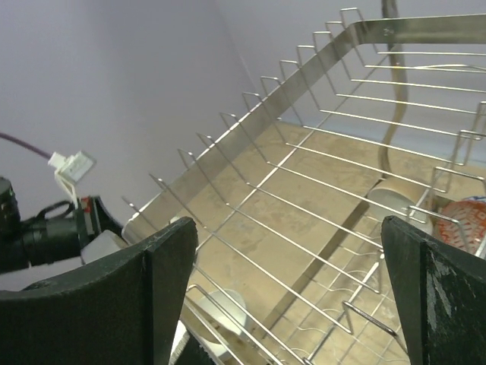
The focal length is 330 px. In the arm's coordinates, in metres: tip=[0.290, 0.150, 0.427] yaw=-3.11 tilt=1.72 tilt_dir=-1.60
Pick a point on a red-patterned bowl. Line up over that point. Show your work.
Red-patterned bowl: pixel (470, 212)
Where the gripper would land: below the image
Error right in the image ≈ 0.159 m
Error up in the image ≈ 0.239 m
Image right, in the arm's axes = (cos(yaw), sin(yaw)) = (cos(-3.11), sin(-3.11)) = (-1.000, -0.032)
Image up, in the arm's axes = (-sin(yaw), cos(yaw)) = (0.032, -1.000)
Move = error right · image right + error up · image up = 0.159 · (-1.000, -0.032) + 0.239 · (0.032, -1.000) = (-0.151, -0.244) m
New position = tip + move = (0.290, 0.150) + (-0.151, -0.244) = (0.139, -0.094) m
Distance to move = √((-0.151)² + (-0.244)²) = 0.287 m
Lined up before moving (within 0.02 m)? 0.287 ≥ 0.02, so no
